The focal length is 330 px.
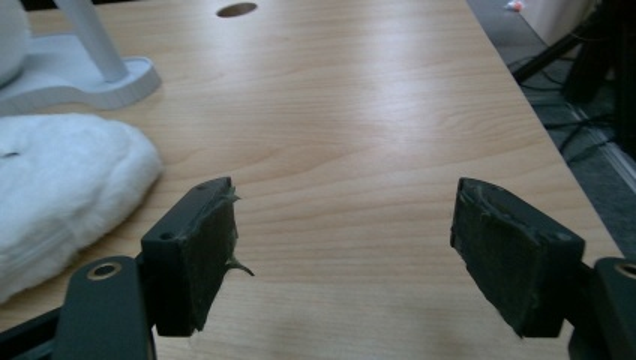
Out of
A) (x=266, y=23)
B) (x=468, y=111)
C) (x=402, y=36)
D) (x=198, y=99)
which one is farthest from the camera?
(x=266, y=23)

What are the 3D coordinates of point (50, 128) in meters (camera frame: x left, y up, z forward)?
(0.145, 0.029, 0.175)

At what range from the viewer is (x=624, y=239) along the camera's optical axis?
2.628 feet

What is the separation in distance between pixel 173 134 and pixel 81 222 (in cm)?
9.0

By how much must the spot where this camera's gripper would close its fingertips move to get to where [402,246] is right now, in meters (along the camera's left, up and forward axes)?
(-0.027, -0.019, 0.024)

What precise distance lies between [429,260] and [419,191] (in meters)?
0.037

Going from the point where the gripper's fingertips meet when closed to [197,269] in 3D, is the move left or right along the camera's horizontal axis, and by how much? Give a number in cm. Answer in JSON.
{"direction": "left", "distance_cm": 3.5}

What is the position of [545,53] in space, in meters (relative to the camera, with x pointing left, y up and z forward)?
(-0.787, 0.439, 1.110)

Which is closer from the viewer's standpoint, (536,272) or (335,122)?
(536,272)

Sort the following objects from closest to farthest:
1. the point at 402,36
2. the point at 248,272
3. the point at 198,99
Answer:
the point at 248,272, the point at 198,99, the point at 402,36

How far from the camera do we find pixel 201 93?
0.821ft

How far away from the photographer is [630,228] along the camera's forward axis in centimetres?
81.7

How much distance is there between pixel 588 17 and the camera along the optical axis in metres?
1.009

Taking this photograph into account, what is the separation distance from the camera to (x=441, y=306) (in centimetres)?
11.7

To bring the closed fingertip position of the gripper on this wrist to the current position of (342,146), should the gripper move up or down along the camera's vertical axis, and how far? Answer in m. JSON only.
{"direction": "up", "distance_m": 0.028}

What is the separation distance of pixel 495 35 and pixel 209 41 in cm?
177.8

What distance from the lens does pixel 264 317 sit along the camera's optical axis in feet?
0.401

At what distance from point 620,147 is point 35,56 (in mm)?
1382

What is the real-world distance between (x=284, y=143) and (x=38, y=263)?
126 mm

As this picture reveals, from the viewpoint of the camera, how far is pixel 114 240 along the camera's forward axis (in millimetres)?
158

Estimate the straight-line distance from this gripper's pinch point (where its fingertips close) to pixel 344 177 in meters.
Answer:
0.057

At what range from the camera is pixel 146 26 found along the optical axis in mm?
387

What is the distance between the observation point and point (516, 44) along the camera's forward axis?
1561 mm

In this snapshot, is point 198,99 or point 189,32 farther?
point 189,32

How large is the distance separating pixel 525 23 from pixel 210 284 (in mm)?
2155

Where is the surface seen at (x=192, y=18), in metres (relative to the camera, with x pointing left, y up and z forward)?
(0.147, 0.192, 0.384)

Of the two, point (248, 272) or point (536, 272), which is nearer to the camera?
point (536, 272)
